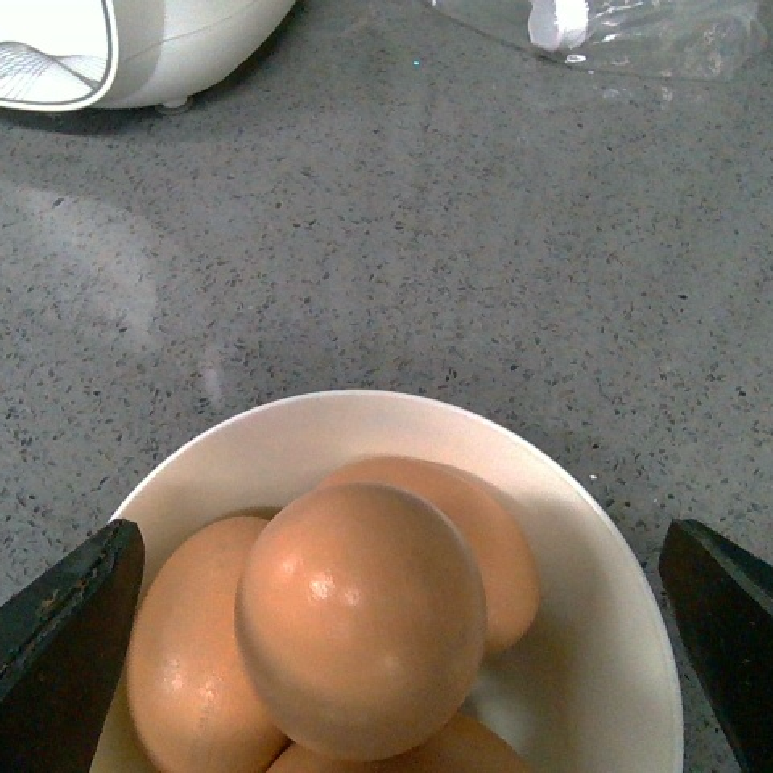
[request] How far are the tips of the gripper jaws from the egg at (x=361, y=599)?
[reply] 1.4 cm.
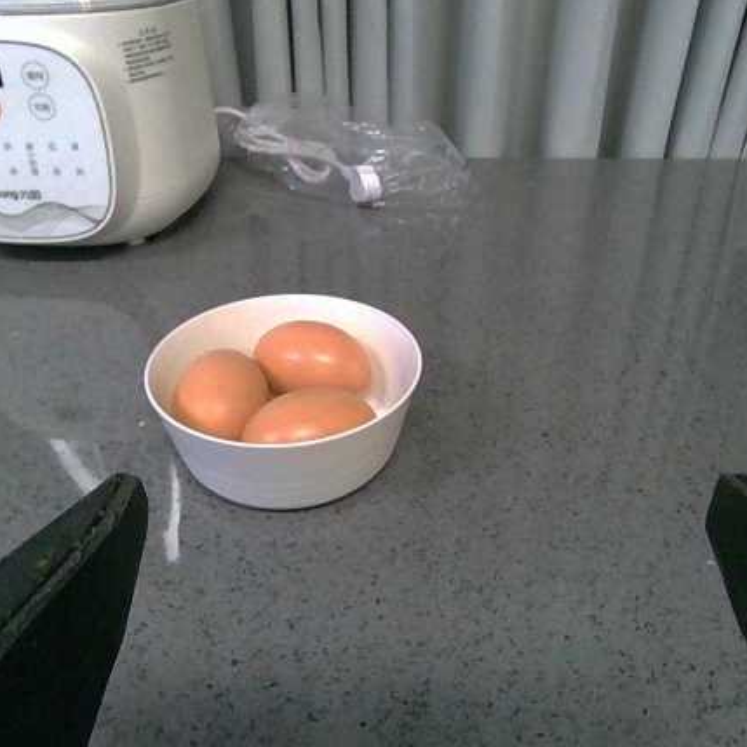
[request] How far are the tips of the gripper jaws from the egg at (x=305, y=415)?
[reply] 17.1 cm.
